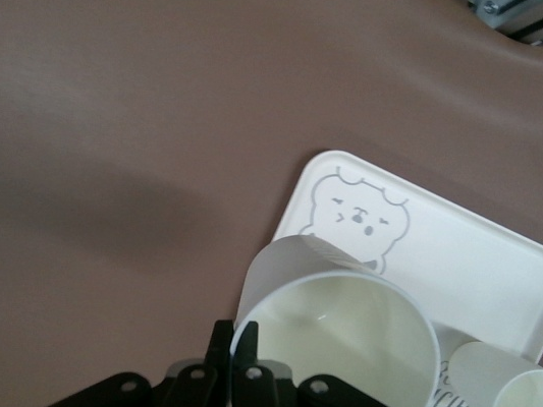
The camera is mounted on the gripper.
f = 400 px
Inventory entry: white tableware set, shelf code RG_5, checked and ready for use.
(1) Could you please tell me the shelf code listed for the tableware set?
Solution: RG_5
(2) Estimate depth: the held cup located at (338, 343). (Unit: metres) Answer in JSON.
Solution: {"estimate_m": 0.209}
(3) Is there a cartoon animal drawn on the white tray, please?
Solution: Yes, there is.
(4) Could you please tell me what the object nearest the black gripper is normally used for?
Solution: Holding drinks
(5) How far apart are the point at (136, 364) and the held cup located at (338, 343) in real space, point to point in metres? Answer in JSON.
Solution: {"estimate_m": 0.241}
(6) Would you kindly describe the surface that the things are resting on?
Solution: A smooth brown surface
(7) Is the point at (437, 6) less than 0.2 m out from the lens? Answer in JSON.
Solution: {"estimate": false}
